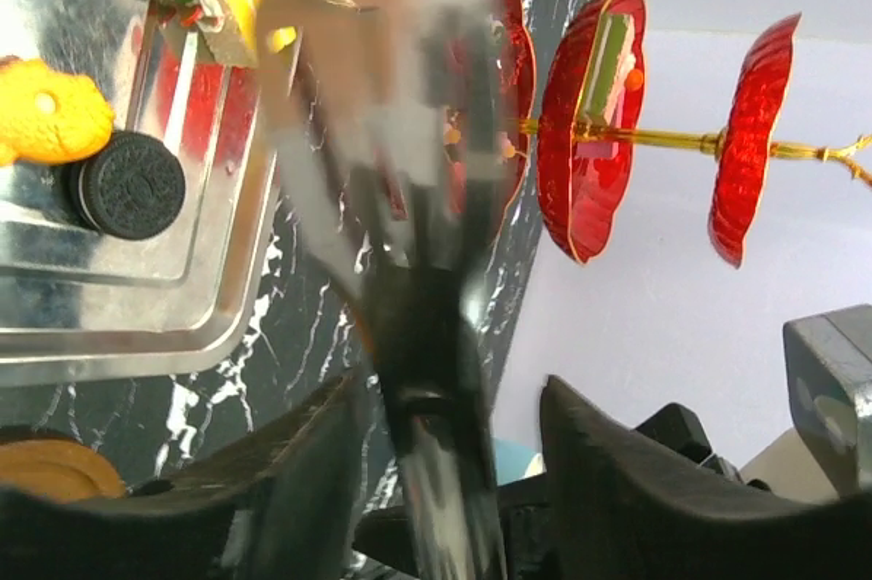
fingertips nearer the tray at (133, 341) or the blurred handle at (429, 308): The blurred handle.
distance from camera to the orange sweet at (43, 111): 197 mm.
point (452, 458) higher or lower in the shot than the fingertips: Lower.
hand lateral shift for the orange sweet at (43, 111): 144 mm to the left.
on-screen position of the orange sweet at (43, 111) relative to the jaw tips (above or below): Above.
